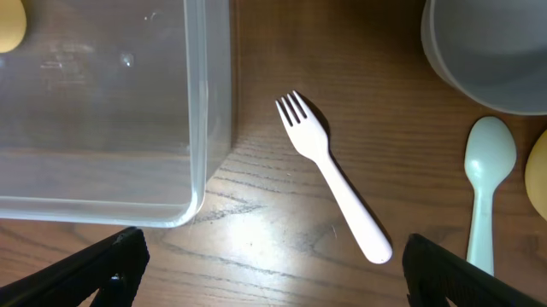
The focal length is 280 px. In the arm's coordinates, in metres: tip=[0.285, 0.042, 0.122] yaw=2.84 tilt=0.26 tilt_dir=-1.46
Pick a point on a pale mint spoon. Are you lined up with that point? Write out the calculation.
Pale mint spoon: pixel (491, 152)
Where the gripper would land: (289, 163)
Offset right in the image: about 0.145 m
Offset up in the image: about 0.015 m
Image right, in the arm's axes = (cos(yaw), sin(yaw)) = (cos(2.84), sin(2.84)) = (-0.955, 0.297)
Image up, in the arm's axes = (-sin(yaw), cos(yaw)) = (-0.297, -0.955)
Move = offset right * image right + offset up * image up = 0.145 * (-0.955, 0.297) + 0.015 * (-0.297, -0.955) = (-0.143, 0.029) m
Target = tip + move = (0.285, 0.042) + (-0.143, 0.029) = (0.142, 0.071) m
Length of the move = sqrt((-0.143)^2 + 0.029^2) = 0.146 m
Lined up (within 0.02 m)? 0.146 >= 0.02, so no
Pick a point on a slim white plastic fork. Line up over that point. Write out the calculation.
Slim white plastic fork: pixel (306, 132)
Where the gripper would land: (289, 163)
Offset right in the image: about 0.013 m
Offset up in the image: about 0.026 m
Image right, in the arm's axes = (cos(yaw), sin(yaw)) = (cos(2.84), sin(2.84)) = (-0.955, 0.297)
Image up, in the arm's axes = (-sin(yaw), cos(yaw)) = (-0.297, -0.955)
Move = offset right * image right + offset up * image up = 0.013 * (-0.955, 0.297) + 0.026 * (-0.297, -0.955) = (-0.020, -0.021) m
Target = tip + move = (0.285, 0.042) + (-0.020, -0.021) = (0.265, 0.021) m
Length of the move = sqrt((-0.020)^2 + (-0.021)^2) = 0.029 m
Already lined up (within 0.02 m)? 0.029 >= 0.02, so no
